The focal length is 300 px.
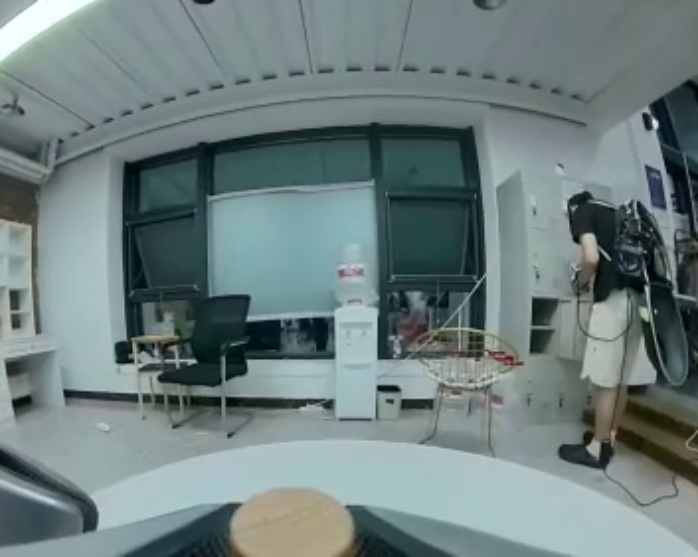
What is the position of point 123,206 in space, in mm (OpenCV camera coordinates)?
(-2350, -913, 2757)

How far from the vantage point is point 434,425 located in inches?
76.91

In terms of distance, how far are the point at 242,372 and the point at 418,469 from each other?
1927mm

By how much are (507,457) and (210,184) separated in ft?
11.012

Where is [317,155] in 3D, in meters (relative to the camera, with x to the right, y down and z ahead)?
(-0.280, -1.219, 2.980)

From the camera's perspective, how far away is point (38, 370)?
6.486 feet

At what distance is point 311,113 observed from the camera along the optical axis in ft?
8.900

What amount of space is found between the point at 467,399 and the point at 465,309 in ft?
2.999

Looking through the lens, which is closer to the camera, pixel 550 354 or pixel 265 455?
pixel 265 455

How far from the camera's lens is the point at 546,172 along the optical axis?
2169 millimetres

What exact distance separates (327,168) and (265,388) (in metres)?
2.142

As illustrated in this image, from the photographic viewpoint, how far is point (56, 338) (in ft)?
7.282

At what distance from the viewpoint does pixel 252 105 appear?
2.541 meters

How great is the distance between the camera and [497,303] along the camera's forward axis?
250.0cm

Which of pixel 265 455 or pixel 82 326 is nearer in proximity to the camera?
pixel 265 455

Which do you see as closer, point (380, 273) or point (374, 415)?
point (374, 415)

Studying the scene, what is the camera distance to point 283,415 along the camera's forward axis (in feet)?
6.902
